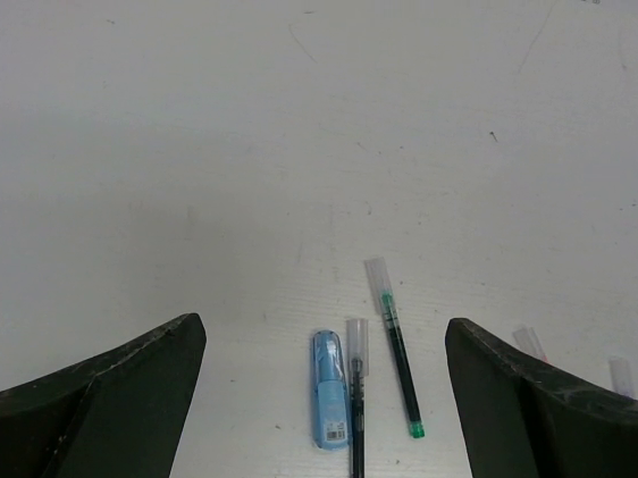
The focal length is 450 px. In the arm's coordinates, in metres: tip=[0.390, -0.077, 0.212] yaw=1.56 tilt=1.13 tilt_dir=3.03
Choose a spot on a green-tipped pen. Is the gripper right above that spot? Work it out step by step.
Green-tipped pen: at (399, 363)
Where the gripper would land: (279, 357)
Offset right in the image ≈ 0.091 m
Offset up in the image ≈ -0.003 m
Image right, in the arm's axes = (cos(yaw), sin(yaw)) = (cos(1.56), sin(1.56)) = (0.011, 1.000)
Image up, in the arm's axes = (-sin(yaw), cos(yaw)) = (-1.000, 0.011)
Move = offset right · image right + offset up · image up = 0.091 · (0.011, 1.000) + (-0.003) · (-1.000, 0.011) = (0.004, 0.091) m
Goal = tip + move = (0.390, -0.077) + (0.004, 0.091) = (0.394, 0.014) m
Length of the move = √(0.004² + 0.091²) = 0.091 m
Lined up (within 0.02 m)? 0.091 ≥ 0.02, so no
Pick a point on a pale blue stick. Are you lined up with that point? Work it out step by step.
Pale blue stick: at (329, 388)
Where the gripper would land: (279, 357)
Offset right in the image ≈ 0.036 m
Offset up in the image ≈ -0.022 m
Image right, in the arm's axes = (cos(yaw), sin(yaw)) = (cos(1.56), sin(1.56)) = (0.011, 1.000)
Image up, in the arm's axes = (-sin(yaw), cos(yaw)) = (-1.000, 0.011)
Move = offset right · image right + offset up · image up = 0.036 · (0.011, 1.000) + (-0.022) · (-1.000, 0.011) = (0.022, 0.036) m
Goal = tip + move = (0.390, -0.077) + (0.022, 0.036) = (0.412, -0.041) m
Length of the move = √(0.022² + 0.036²) = 0.042 m
Lined up (within 0.02 m)? 0.042 ≥ 0.02, so no
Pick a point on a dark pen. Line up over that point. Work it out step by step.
Dark pen: at (358, 437)
Where the gripper would land: (279, 357)
Offset right in the image ≈ 0.060 m
Offset up in the image ≈ -0.057 m
Image right, in the arm's axes = (cos(yaw), sin(yaw)) = (cos(1.56), sin(1.56)) = (0.011, 1.000)
Image up, in the arm's axes = (-sin(yaw), cos(yaw)) = (-1.000, 0.011)
Move = offset right · image right + offset up · image up = 0.060 · (0.011, 1.000) + (-0.057) · (-1.000, 0.011) = (0.058, 0.059) m
Goal = tip + move = (0.390, -0.077) + (0.058, 0.059) = (0.448, -0.018) m
Length of the move = √(0.058² + 0.059²) = 0.083 m
Lined up before moving (within 0.02 m)? 0.083 ≥ 0.02, so no
